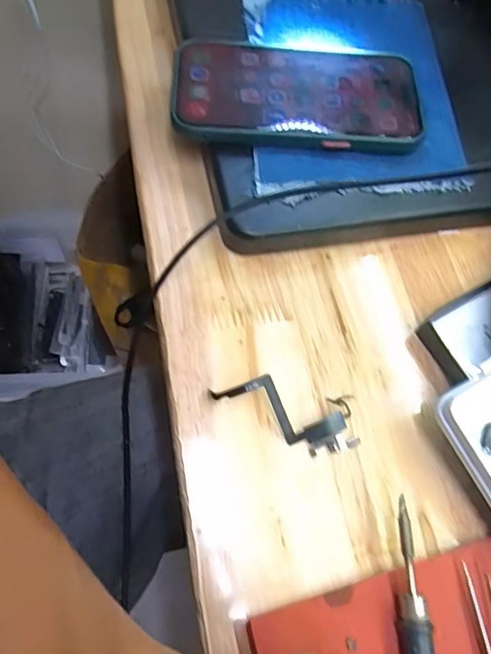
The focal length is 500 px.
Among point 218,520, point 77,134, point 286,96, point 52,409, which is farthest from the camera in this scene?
point 77,134

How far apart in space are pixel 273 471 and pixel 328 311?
0.093 metres

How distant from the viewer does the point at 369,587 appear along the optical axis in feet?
0.731

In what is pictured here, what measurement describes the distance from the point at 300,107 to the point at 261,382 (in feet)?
0.539

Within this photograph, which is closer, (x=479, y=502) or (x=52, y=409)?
(x=479, y=502)

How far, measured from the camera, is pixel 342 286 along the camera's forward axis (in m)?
0.290

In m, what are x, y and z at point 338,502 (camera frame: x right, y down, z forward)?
(0.045, 0.085, 0.243)

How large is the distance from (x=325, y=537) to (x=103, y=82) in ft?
2.600

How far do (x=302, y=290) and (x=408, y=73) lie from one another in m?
0.153

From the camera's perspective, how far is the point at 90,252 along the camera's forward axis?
0.655 m

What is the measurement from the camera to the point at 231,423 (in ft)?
0.832

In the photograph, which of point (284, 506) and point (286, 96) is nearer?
point (284, 506)

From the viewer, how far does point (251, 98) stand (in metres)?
0.293

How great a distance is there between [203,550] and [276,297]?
135 millimetres

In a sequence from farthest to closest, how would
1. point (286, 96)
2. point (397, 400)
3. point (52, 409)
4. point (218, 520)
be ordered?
point (52, 409) > point (286, 96) > point (397, 400) > point (218, 520)

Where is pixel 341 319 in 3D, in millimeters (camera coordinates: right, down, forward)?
(53, -4, 282)

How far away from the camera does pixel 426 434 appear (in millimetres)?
262

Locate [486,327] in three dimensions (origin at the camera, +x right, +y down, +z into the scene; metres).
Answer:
(0.136, 0.000, 0.285)

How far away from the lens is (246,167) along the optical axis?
0.291 m

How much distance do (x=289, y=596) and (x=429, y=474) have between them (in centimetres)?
9.1

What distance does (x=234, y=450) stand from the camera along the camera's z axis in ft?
0.812

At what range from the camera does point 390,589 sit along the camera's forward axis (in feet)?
0.730

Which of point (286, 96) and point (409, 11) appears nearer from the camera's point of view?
point (286, 96)
